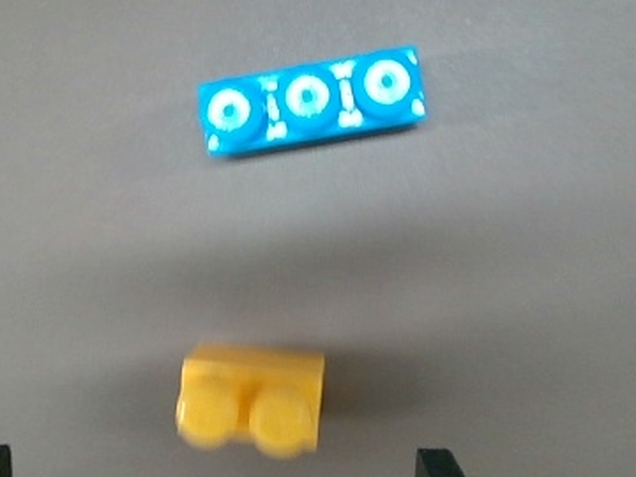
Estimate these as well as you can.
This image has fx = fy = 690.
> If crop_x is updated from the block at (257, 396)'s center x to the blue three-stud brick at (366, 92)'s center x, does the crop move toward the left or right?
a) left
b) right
b
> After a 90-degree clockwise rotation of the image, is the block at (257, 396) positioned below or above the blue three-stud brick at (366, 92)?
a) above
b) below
a
